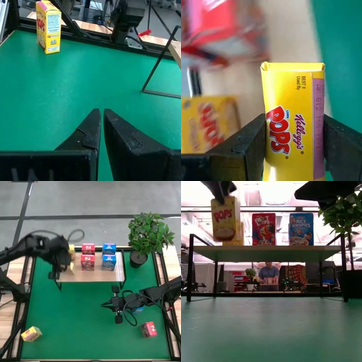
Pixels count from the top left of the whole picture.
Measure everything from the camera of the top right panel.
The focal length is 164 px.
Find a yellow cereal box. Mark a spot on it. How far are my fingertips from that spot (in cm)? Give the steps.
Where the fingertips would meet: pixel (293, 120), depth: about 11.0 cm
Yellow cereal box: pixel (293, 120), depth: about 8.6 cm
Forward = object depth - fingertip depth = 8.6 - 11.0 = -2.4 cm
Right of the fingertips: about -0.2 cm
Down from the fingertips: about -0.4 cm
Total distance = sqrt(forward^2 + right^2 + down^2) = sqrt((-2.4)^2 + (-0.2)^2 + (-0.4)^2) = 2.4 cm
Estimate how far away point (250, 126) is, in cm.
8.4
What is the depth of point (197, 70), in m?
0.273
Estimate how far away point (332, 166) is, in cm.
8.2
